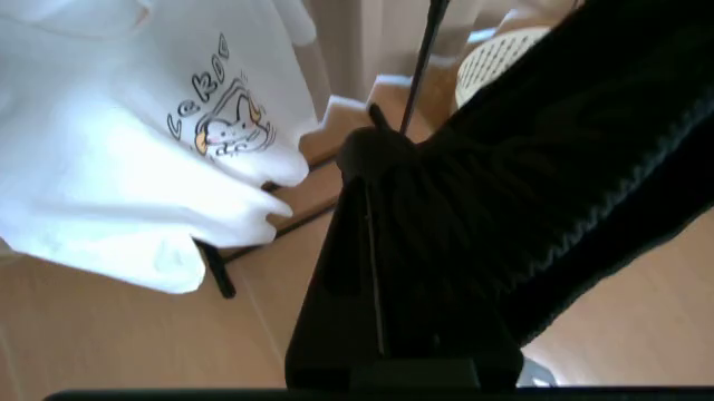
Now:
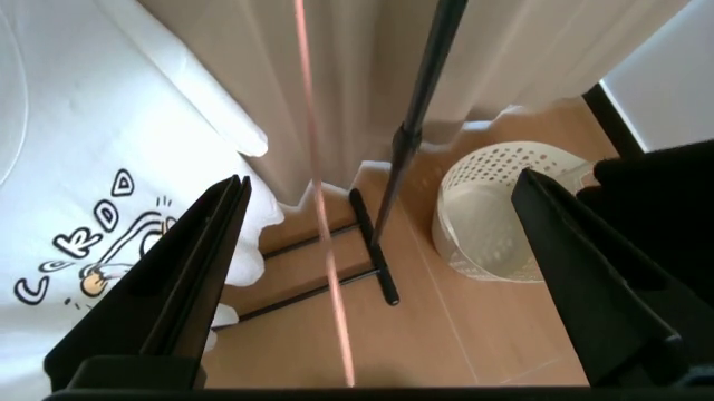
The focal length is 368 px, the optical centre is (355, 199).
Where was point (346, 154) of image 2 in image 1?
[366, 61]
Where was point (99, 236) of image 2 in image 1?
[215, 85]
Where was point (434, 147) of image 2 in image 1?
[443, 61]
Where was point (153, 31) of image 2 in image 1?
out of view
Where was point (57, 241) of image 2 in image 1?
[194, 80]
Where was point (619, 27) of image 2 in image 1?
out of view
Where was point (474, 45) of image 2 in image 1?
out of view
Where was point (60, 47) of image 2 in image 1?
out of view
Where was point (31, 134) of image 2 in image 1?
out of view
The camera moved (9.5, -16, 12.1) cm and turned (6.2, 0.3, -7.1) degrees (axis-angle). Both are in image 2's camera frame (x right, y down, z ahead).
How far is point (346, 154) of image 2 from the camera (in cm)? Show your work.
Match in image 1: (366, 61)
Lens distortion: small
Corrected for the turn = (366, 61) rotated by (-6.2, -0.3, 7.1) degrees = (378, 107)
Parallax in y = 107 - 154 = -47 px
Pixels from centre = 107 - 199 = -92 px
Depth = (focal length · move down - pixels from centre · move ahead) / parallax = (368 · (-16) - (-92) · 12.1) / (-47) = (-5888 - (-1113.2)) / (-47) = -4774.8 / (-47) = 101.6 cm
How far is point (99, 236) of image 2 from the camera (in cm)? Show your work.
Match in image 1: (215, 85)
Lens distortion: small
Corrected for the turn = (215, 85) rotated by (-6.2, -0.3, 7.1) degrees = (229, 111)
Parallax in x = 229 - 99 = 130 px
Pixels from centre = 229 - 355 = -126 px
Depth = (focal length · move right - pixels from centre · move ahead) / parallax = (368 · 9.5 - (-126) · 12.1) / 130 = (3496 - (-1524.6)) / 130 = 5020.6 / 130 = 38.6 cm
